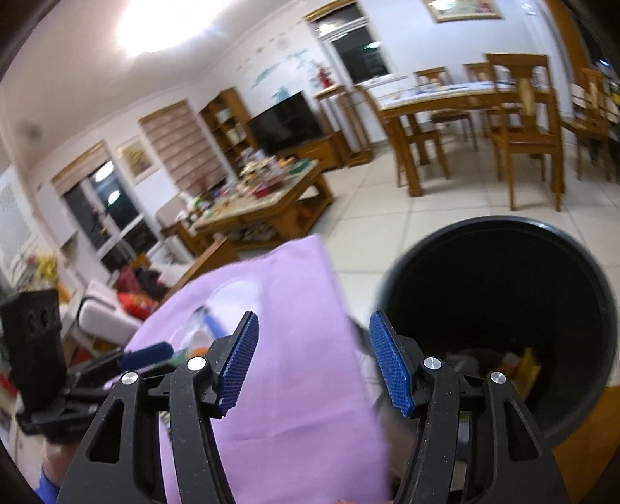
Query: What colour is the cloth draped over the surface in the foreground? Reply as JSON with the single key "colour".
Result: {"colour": "light purple"}
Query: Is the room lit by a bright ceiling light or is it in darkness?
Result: Lit by a bright ceiling light
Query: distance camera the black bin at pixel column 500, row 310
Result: 26 centimetres
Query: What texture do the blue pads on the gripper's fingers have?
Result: Ridged
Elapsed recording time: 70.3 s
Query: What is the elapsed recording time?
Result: 70.3 s
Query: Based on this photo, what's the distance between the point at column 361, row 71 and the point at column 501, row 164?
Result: 225 centimetres
